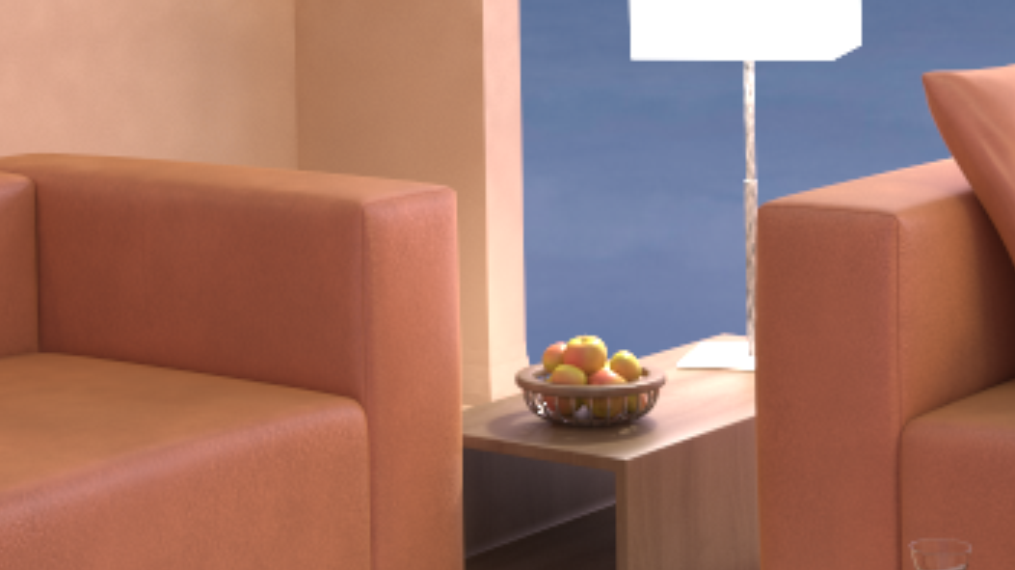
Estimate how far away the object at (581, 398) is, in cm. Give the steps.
Opposite edges: (514, 381), (663, 388)
Real span ≈ 23.2 cm
Span in pixels = √((663 - 514)² + (388 - 381)²) = 149 px
Focal length ≈ 2560 px
Distance from the camera = focal length × real span / span in pixels = 2560 × 23.2 / 149 = 398.6 cm
